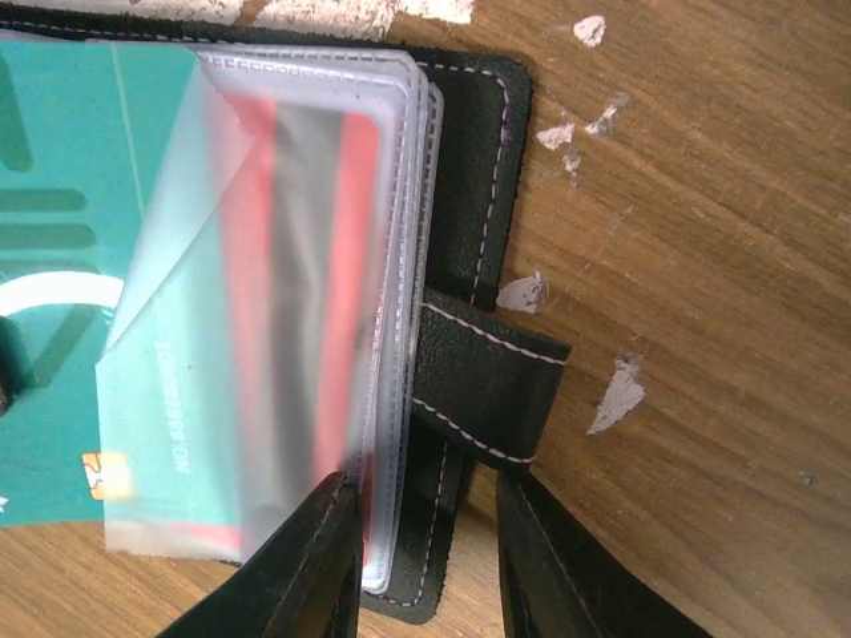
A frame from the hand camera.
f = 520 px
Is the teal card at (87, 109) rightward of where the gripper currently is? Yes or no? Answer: no
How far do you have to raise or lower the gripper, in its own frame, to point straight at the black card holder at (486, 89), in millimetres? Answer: The up/down offset of the black card holder at (486, 89) from the tool axis, in the end effector's frame, is 68 mm up.
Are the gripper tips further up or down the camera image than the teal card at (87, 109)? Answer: In the camera image, the gripper tips appear further down.
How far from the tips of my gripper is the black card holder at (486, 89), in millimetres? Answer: Around 71 mm to the black card holder at (486, 89).
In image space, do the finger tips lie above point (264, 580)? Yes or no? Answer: Yes.
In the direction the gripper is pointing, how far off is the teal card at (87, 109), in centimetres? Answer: Around 1.0 cm to go.
